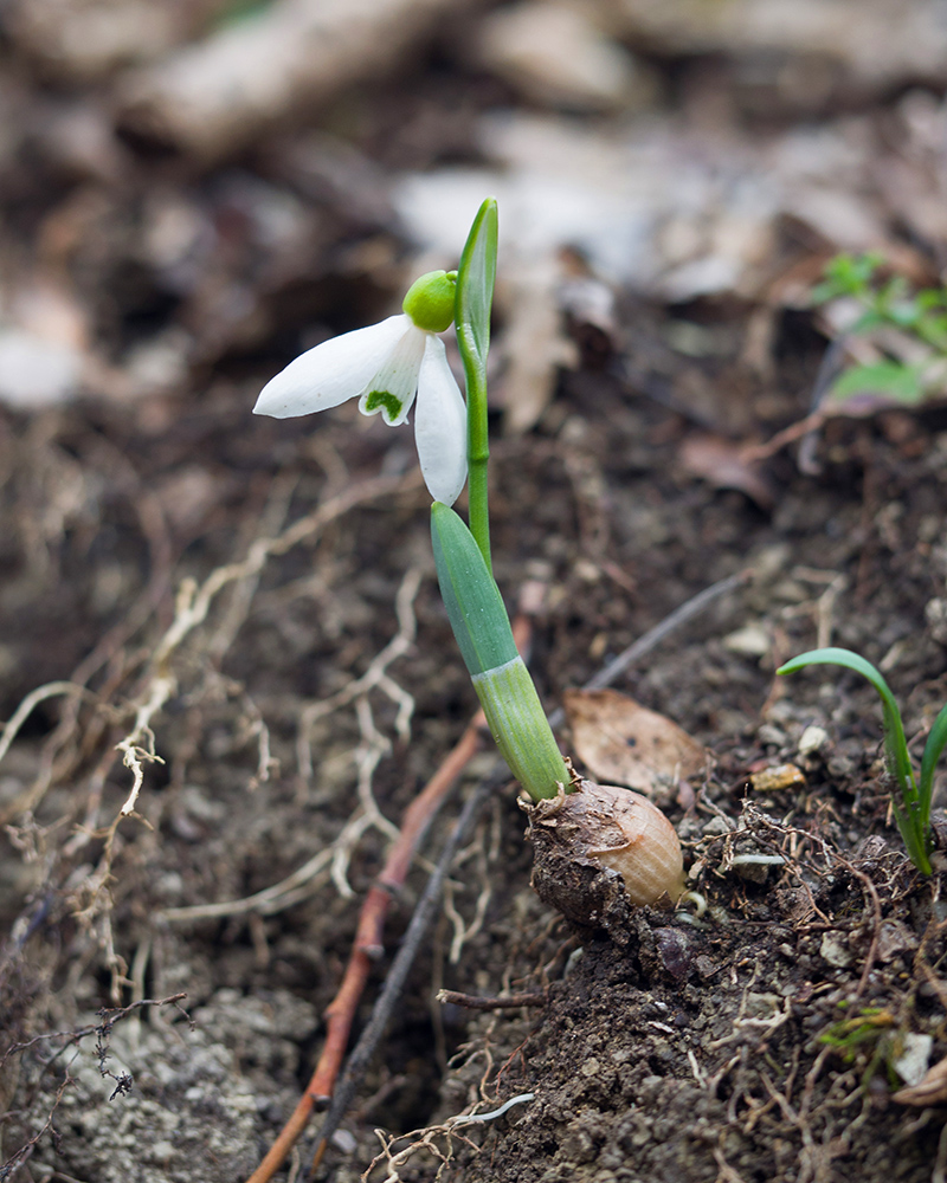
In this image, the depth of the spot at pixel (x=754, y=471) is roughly 28.2 cm.
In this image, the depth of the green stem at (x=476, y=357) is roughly 18.6 cm.
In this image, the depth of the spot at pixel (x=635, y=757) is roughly 22.2 cm.
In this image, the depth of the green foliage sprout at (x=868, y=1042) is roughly 16.3 cm.
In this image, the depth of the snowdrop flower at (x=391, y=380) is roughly 19.1 cm.
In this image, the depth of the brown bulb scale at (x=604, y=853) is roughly 18.5 cm.
